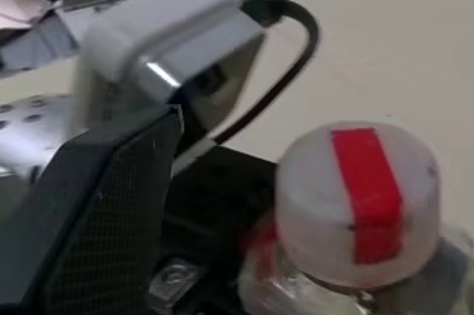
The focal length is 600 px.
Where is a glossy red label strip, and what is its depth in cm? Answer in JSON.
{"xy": [372, 187], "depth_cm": 12.4}
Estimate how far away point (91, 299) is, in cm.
6.7
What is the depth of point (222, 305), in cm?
14.8
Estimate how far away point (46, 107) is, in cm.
22.1
